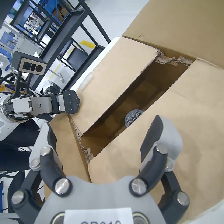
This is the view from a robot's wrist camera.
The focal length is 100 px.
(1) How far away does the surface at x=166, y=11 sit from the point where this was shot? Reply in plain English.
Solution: The surface at x=166, y=11 appears at a camera distance of 18.2 cm.
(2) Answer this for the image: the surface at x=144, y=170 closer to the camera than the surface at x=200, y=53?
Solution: Yes
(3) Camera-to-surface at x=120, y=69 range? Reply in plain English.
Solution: The surface at x=120, y=69 sits 20.7 cm from the camera.
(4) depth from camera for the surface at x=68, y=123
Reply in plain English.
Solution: The surface at x=68, y=123 appears at a camera distance of 24.1 cm.
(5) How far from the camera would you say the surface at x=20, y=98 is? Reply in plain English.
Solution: The scene depth at the surface at x=20, y=98 is 18.5 cm.
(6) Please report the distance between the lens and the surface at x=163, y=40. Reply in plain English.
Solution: The distance between the lens and the surface at x=163, y=40 is 16.7 cm.
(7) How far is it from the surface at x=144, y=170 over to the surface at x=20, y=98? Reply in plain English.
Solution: The real-world distance between the surface at x=144, y=170 and the surface at x=20, y=98 is approximately 24.1 cm.
